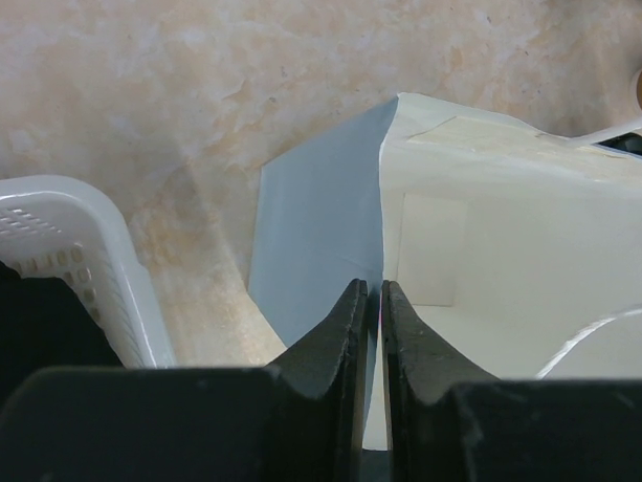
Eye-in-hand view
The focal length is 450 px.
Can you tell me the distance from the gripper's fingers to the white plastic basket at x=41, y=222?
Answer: approx. 25.0 cm
